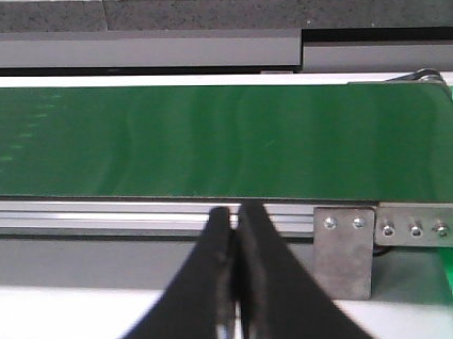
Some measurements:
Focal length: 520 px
For a 0.02 m opening, is the metal bracket at x=343, y=229 narrow enough?
[A] Yes [B] No
Answer:
[B]
